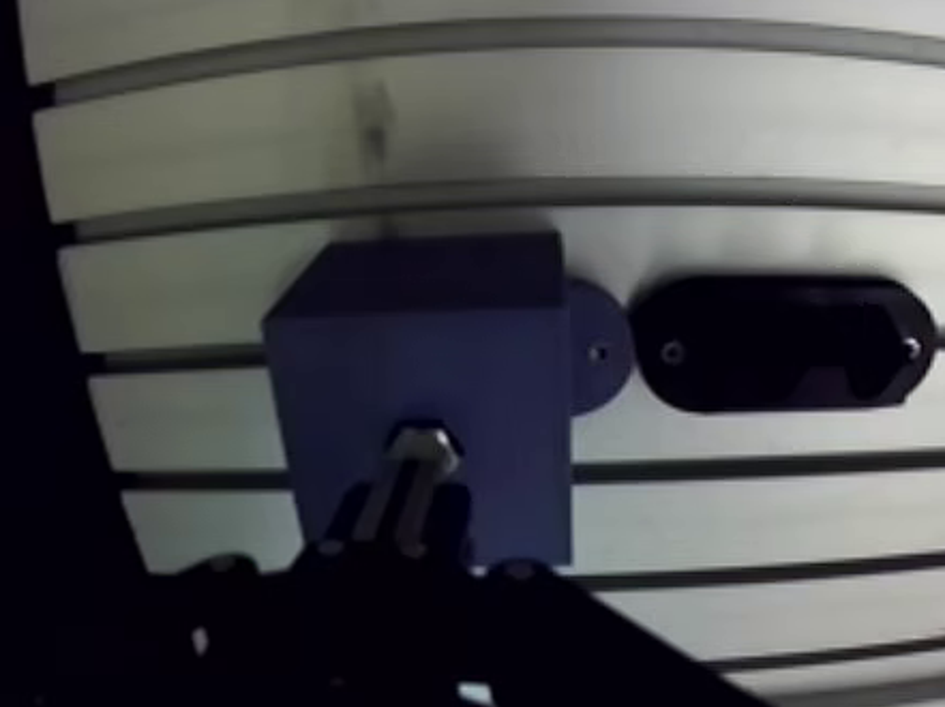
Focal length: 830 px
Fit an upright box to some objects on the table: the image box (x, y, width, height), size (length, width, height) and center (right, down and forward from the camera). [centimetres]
1. black oval plastic part: [630, 276, 306, 137], [9.9, 3.9, 3.9], [10.0, -0.4, 24.1] cm

